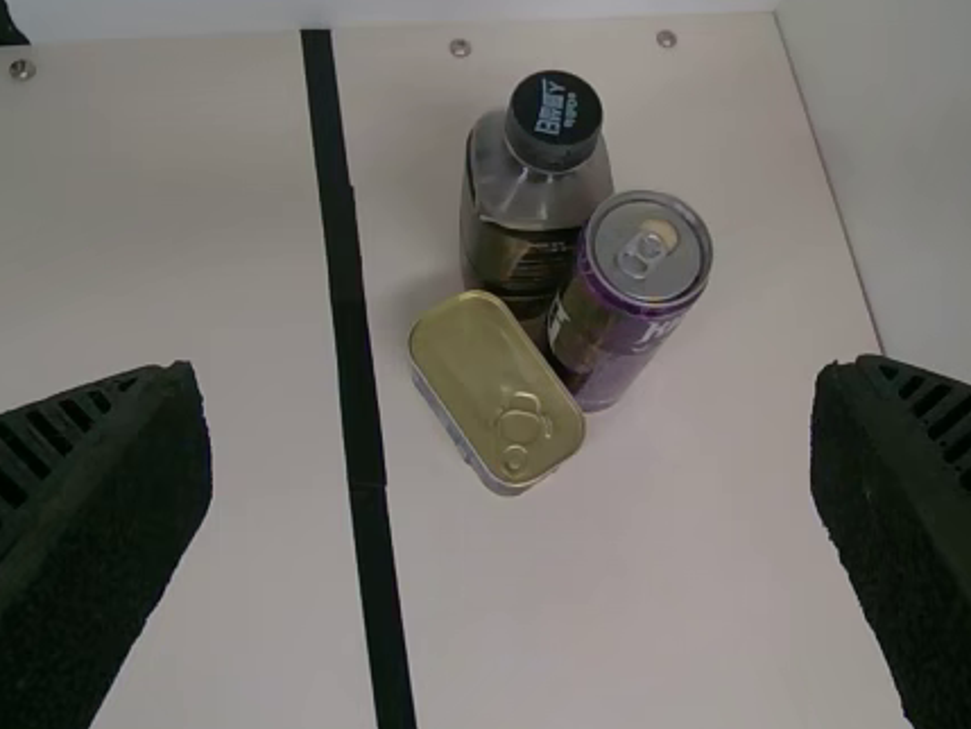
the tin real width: 6 cm
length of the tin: 10 cm
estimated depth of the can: 36 cm
